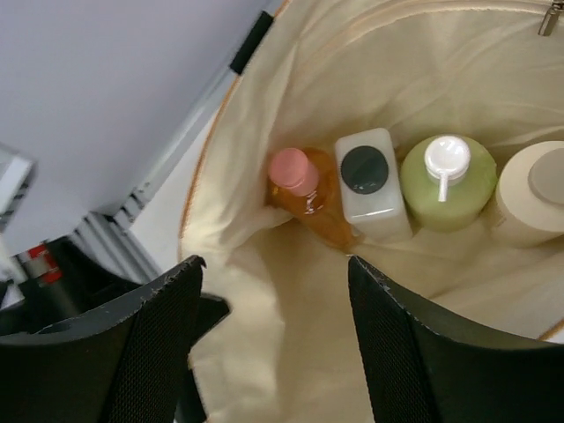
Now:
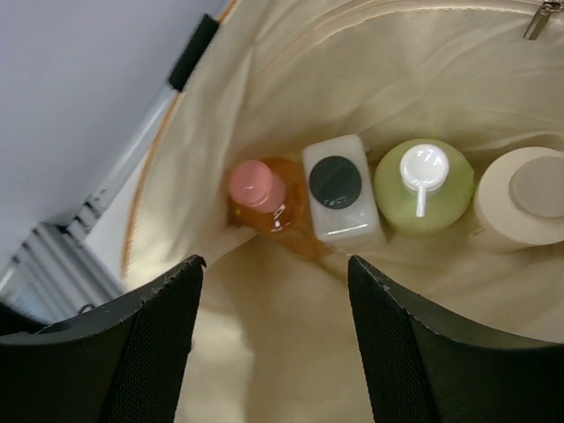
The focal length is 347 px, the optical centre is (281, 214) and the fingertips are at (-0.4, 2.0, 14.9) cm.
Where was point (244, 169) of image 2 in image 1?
[284, 155]
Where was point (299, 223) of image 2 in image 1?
[329, 209]
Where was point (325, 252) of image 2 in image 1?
[353, 242]
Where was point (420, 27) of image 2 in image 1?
[445, 27]
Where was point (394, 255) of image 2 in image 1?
[421, 247]
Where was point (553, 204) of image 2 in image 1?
out of view
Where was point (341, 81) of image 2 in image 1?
[373, 79]
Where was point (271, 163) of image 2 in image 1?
[308, 152]
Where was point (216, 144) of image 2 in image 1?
[263, 126]
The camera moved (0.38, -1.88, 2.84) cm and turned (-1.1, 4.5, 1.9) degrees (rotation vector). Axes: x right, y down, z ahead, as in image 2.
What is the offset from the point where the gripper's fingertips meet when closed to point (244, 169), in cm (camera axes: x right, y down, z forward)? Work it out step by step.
Match in image 1: (284, 155)
Lens distortion: small
Corrected for the turn = (284, 155) rotated by (1.1, -4.5, -1.9) degrees = (255, 148)
Parallax in y = 148 - 169 = -21 px
Pixels from centre = 148 - 214 = -66 px
Depth = (focal length * move down - pixels from centre * move ahead) / parallax = (347 * (-1.88) - (-66) * 2.84) / (-21) = (-652.36 - (-187.44)) / (-21) = -464.92 / (-21) = 22.1 cm
Right of the camera = (x - centre x) * depth / focal length = (244 - 281) * 22.1 / 347 = -2.4 cm
Down from the camera = (y - centre y) * depth / focal length = (169 - 214) * 22.1 / 347 = -2.9 cm
From the fingertips = (right, down, depth) - fingertips = (-2.4, -2.9, 22.1) - (-0.4, 2.0, 14.9) = (-2.0, -4.9, 7.2) cm
Between the fingers? no
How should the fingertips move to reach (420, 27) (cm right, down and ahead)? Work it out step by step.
Match in image 1: (445, 27)
Lens distortion: small
Corrected for the turn = (445, 27) rotated by (1.1, -4.5, -1.9) degrees = (408, 20)
Parallax in x = 408 - 420 = -12 px
Pixels from centre = 408 - 281 = 127 px
Depth = (focal length * move right - pixels from centre * move ahead) / parallax = (347 * 0.38 - 127 * 2.84) / (-12) = (131.86 - 360.68) / (-12) = -228.82 / (-12) = 19.1 cm
Right of the camera: about 7.8 cm
Down from the camera: about -10.4 cm
From the fingertips = (right, down, depth) - fingertips = (7.8, -10.4, 19.1) - (-0.4, 2.0, 14.9) = (8.2, -12.4, 4.2) cm
Between the fingers? no
